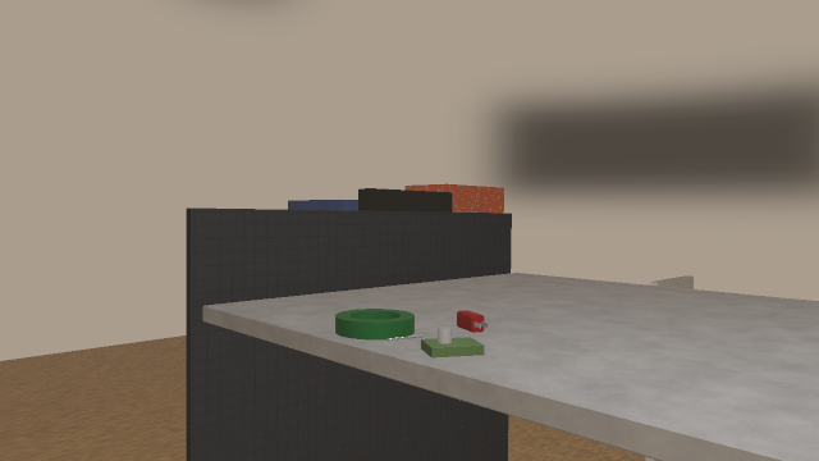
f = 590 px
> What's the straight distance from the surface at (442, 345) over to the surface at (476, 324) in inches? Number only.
5.7
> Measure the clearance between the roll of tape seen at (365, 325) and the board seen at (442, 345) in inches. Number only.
2.7
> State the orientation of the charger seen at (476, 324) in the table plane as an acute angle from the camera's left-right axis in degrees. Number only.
66
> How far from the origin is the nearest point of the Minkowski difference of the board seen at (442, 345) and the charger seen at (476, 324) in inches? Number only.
3.0
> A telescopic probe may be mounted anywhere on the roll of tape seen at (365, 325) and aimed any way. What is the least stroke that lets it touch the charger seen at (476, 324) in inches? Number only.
2.8
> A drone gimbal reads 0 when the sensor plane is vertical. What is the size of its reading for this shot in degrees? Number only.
2
